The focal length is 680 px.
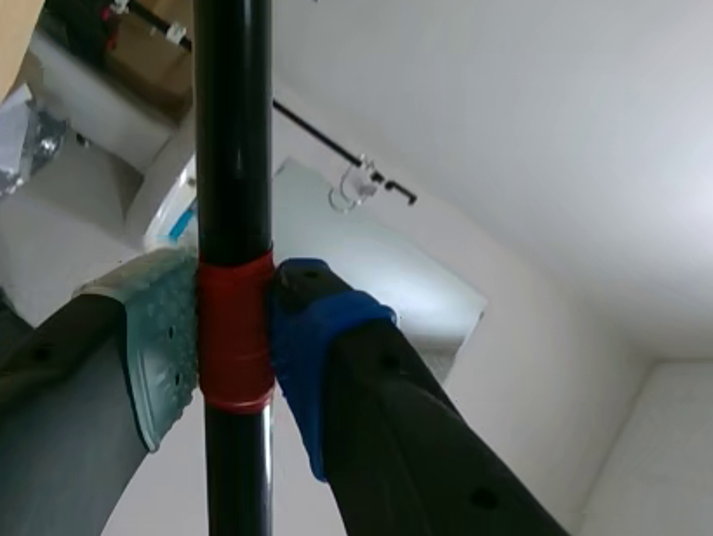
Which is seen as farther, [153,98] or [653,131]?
[153,98]

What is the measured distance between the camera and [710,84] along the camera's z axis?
4.965 feet

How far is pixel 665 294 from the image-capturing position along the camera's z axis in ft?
7.762

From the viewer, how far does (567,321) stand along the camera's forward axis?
109.00 inches

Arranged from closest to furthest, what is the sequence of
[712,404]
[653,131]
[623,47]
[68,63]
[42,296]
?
1. [623,47]
2. [653,131]
3. [68,63]
4. [42,296]
5. [712,404]

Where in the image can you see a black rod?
(233, 107)

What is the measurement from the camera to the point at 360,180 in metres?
2.558

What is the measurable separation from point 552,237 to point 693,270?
46.1 centimetres

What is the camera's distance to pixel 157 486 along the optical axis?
2301 mm

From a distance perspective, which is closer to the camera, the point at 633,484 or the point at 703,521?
the point at 703,521

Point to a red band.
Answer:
(239,340)

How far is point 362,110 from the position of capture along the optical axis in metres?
2.380

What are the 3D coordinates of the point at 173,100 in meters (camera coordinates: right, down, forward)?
(-0.618, -0.565, 2.241)

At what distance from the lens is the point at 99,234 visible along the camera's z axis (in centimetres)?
228.3

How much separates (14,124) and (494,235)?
5.701ft

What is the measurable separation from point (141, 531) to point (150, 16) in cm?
167.2

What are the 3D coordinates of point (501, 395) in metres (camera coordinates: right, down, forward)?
(0.551, 0.489, 2.670)

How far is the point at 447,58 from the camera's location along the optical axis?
1.899 meters

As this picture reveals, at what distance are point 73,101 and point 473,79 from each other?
4.040 feet
